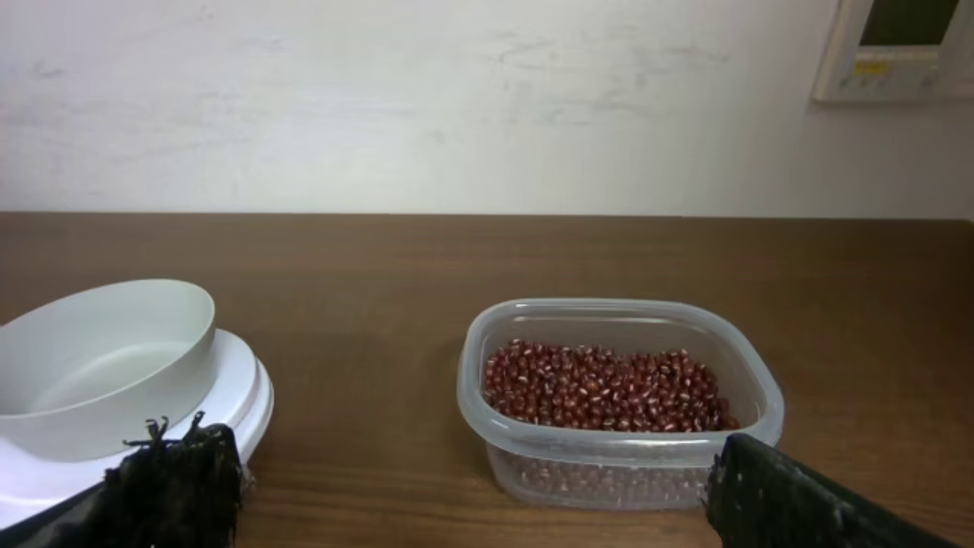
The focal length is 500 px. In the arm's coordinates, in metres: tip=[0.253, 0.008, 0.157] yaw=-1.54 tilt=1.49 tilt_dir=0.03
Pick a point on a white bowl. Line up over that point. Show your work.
White bowl: pixel (107, 366)
Spot straight below the gripper: below the picture
Gap right in the picture ≈ -0.244 m
Gap up in the picture ≈ 0.175 m
Picture right, in the arm's axes = (cos(yaw), sin(yaw)) = (cos(-1.54), sin(-1.54)) = (0.031, -1.000)
Picture up, in the arm's axes = (-sin(yaw), cos(yaw)) = (1.000, 0.031)
Move = gap right × picture right + gap up × picture up = -0.244 × (0.031, -1.000) + 0.175 × (1.000, 0.031) = (0.167, 0.249) m
New position = tip + move = (0.253, 0.008) + (0.167, 0.249) = (0.420, 0.257) m
Distance to move = √(0.167² + 0.249²) = 0.300 m
Already lined up (within 0.02 m)? 0.300 ≥ 0.02, so no
